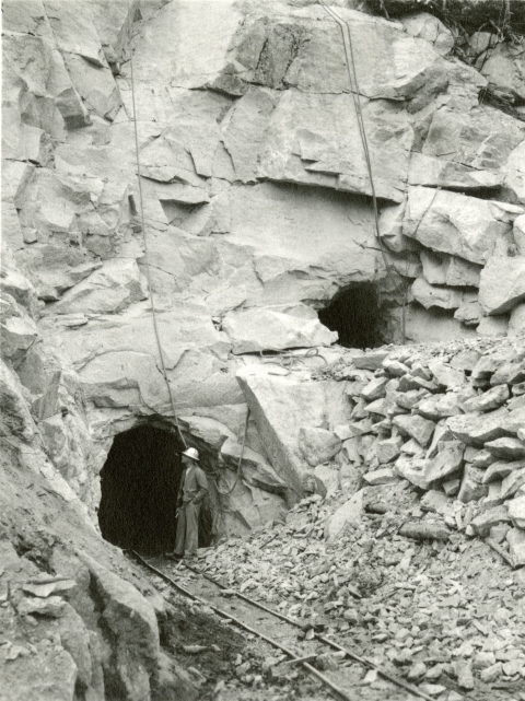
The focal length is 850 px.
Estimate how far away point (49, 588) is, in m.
5.707
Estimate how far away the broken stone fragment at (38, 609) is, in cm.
553.5
